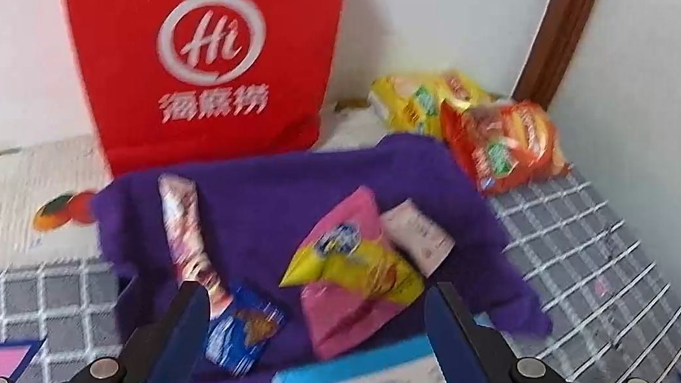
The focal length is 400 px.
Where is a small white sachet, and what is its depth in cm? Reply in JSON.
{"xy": [419, 235], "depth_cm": 36.2}
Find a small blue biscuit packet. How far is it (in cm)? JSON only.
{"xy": [243, 330], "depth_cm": 27.7}
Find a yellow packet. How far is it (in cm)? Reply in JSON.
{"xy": [406, 102], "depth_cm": 47.0}
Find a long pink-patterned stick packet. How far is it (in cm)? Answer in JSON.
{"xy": [185, 229], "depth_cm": 31.8}
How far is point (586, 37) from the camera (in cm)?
55.0
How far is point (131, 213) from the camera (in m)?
0.326
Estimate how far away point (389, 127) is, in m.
0.503
